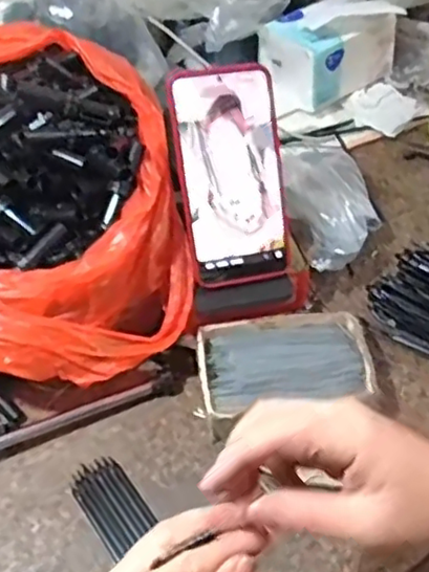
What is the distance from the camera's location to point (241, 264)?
0.535 m

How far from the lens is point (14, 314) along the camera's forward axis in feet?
1.571

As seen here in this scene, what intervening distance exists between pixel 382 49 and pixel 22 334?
1.828 ft

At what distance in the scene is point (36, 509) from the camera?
0.484m

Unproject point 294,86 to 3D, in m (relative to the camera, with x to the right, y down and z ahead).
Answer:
(0.093, -0.233, 0.771)

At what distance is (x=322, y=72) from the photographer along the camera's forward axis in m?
0.730

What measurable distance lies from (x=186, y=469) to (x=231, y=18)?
500 mm

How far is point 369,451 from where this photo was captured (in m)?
0.297

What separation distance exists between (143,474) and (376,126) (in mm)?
485

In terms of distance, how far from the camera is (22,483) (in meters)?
0.496

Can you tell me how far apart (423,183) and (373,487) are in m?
0.498

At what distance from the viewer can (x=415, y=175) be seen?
0.732m

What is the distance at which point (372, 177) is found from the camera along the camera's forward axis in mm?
736

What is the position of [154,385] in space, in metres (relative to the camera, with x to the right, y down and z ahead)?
(-0.046, 0.078, 0.539)

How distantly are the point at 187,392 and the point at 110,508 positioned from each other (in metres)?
0.106

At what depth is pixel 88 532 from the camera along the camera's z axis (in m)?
0.470

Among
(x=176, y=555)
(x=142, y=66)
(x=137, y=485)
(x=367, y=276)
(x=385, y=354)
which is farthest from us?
(x=142, y=66)

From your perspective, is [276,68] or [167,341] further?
[276,68]

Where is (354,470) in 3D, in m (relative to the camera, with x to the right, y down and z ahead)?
(0.063, 0.083, 0.298)

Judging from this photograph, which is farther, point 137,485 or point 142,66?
point 142,66

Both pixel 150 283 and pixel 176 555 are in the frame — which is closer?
pixel 176 555

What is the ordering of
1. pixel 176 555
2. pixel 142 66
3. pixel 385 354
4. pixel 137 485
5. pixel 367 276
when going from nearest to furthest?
pixel 176 555 < pixel 137 485 < pixel 385 354 < pixel 367 276 < pixel 142 66

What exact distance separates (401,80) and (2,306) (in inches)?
22.12
